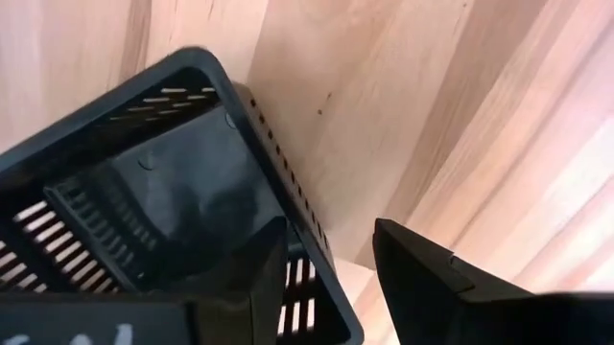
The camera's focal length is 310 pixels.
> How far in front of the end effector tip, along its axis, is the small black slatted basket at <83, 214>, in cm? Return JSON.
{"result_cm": 5.2}
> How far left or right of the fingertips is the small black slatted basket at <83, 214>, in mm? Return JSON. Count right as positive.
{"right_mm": -130}
